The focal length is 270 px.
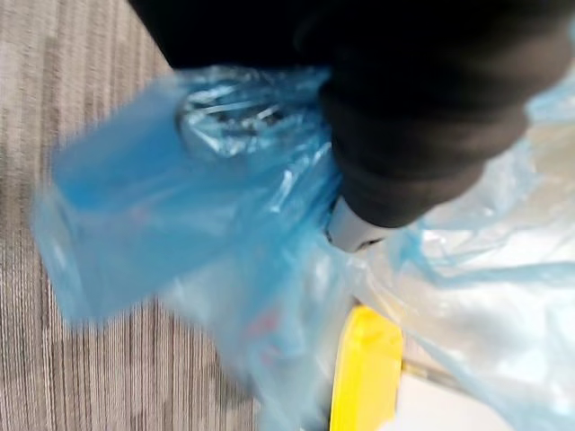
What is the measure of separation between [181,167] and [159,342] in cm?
74.2

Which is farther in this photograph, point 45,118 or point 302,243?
point 45,118

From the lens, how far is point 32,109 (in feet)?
1.54

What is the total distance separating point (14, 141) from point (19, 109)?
0.177 feet

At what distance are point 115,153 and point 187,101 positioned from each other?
0.04 m

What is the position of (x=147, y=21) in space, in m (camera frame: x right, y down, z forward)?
(-0.039, -0.052, 0.071)

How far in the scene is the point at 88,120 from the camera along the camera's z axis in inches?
21.05

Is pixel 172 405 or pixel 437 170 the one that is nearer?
pixel 437 170

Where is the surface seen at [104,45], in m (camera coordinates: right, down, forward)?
(-0.384, -0.358, 0.547)

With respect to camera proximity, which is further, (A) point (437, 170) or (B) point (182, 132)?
(B) point (182, 132)

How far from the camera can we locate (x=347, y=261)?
0.14m

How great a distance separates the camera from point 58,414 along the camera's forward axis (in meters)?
0.53

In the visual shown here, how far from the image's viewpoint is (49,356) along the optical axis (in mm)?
513

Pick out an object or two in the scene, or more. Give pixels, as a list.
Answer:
- bag (216, 233)

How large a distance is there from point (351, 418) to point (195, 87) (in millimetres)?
720

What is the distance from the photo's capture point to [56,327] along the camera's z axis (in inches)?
20.43

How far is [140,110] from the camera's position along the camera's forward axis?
0.302 ft

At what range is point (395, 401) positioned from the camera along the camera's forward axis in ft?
2.67
